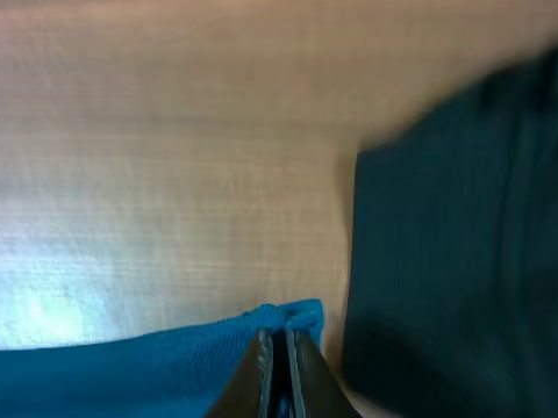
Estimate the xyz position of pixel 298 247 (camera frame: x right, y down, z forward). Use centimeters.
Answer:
(0.8, 1.6, 15.3)

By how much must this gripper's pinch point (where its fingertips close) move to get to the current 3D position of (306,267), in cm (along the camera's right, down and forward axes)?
(0.9, -1.1, 5.4)

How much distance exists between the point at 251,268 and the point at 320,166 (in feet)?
0.174

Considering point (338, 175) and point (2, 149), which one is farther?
point (2, 149)

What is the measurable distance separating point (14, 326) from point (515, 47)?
25.4cm

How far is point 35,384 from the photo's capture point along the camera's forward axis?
14.3 cm

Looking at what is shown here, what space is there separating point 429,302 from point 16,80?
0.236m

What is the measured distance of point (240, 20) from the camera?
0.203 meters

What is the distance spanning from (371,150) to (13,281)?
0.541ft

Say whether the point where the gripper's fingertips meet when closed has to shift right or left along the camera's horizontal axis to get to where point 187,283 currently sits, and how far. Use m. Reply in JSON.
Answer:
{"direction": "left", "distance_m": 0.039}

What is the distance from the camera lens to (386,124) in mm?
168

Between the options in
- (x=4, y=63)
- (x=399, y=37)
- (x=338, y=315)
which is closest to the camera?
(x=338, y=315)

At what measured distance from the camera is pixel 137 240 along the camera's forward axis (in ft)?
0.535

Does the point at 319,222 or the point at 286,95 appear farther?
the point at 286,95

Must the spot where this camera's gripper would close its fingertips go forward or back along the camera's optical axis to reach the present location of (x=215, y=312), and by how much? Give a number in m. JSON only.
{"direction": "forward", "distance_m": 0.053}

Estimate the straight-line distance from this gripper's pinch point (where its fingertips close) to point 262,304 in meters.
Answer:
0.052

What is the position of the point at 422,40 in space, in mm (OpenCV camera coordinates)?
(71, -83, 183)

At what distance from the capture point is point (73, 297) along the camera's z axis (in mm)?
157

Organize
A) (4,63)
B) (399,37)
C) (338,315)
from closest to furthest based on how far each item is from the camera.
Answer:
(338,315), (399,37), (4,63)

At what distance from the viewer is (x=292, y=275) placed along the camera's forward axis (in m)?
0.149

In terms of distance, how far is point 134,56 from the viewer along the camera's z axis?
0.203m

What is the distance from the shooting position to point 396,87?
0.174 meters

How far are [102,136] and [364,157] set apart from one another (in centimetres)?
12.6

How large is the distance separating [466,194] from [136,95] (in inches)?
6.44

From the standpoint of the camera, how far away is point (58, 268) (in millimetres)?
163

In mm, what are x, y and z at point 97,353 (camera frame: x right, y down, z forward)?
(-70, 56, 146)

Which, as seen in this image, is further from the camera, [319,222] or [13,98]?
[13,98]
